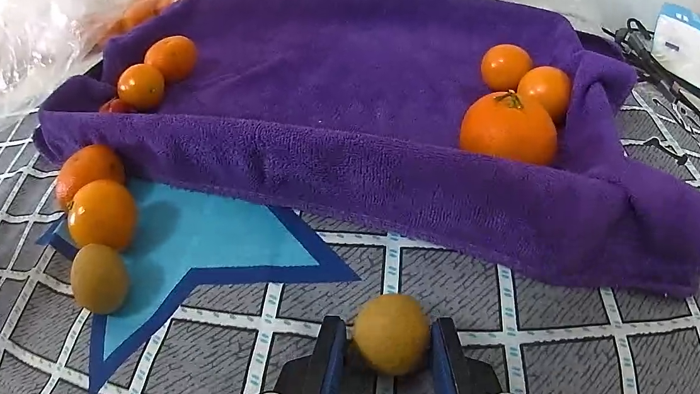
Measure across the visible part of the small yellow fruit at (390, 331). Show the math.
Physical size ~ 2.5 cm
Edge pixels: (390, 293), (390, 376)
Size in pixels = 376 - 293 = 83 px
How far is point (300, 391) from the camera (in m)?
0.080
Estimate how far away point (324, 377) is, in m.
0.084
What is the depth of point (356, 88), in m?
0.214
